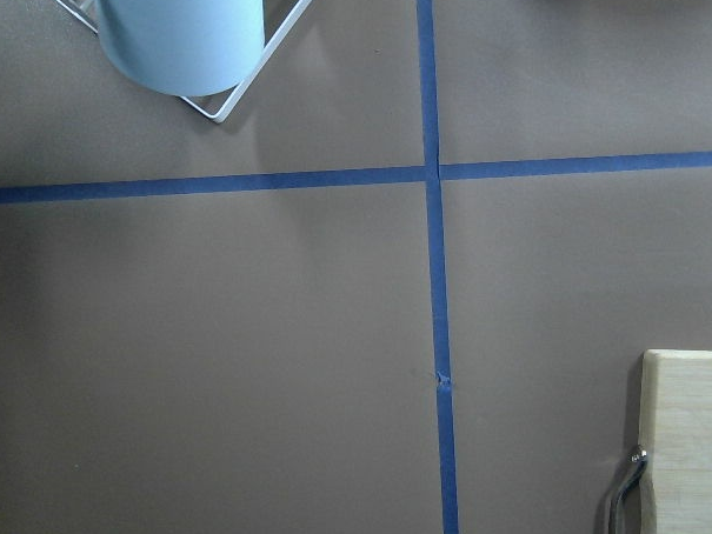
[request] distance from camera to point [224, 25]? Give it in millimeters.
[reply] About 228 millimeters.
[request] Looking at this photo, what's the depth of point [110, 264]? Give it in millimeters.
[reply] About 347 millimeters.
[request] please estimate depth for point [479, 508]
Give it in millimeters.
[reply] About 355 millimeters.
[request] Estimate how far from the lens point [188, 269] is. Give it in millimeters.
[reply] About 348 millimeters.
